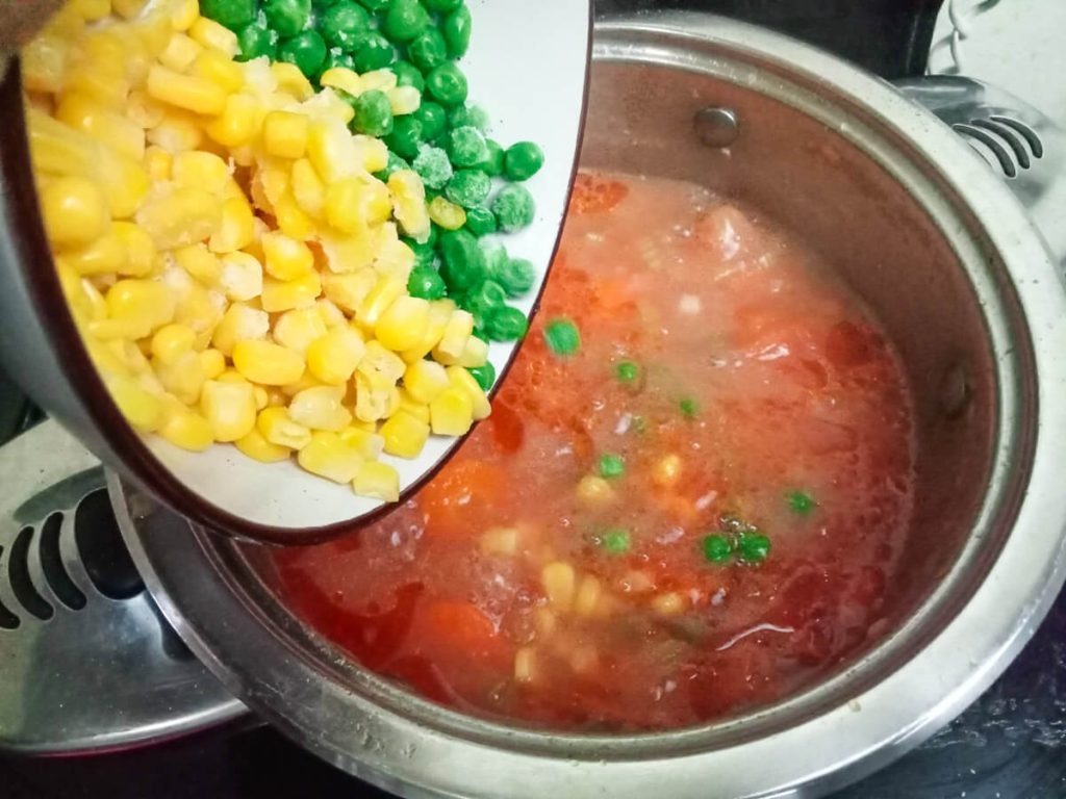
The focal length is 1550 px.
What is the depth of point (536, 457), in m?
0.30
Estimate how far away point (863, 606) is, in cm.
27.8
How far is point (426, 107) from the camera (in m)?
0.26
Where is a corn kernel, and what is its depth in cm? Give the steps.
Pixel: (180, 217)
Endpoints: (138, 224), (221, 210)
Apparent span = √((221 - 138)² + (224 - 210)²) = 84 px
Real span ≈ 1.2 cm
Distance = focal length · real span / apparent span = 1550 · 1.2 / 84 = 22.1 cm
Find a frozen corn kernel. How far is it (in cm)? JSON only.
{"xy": [74, 211], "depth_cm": 18.5}
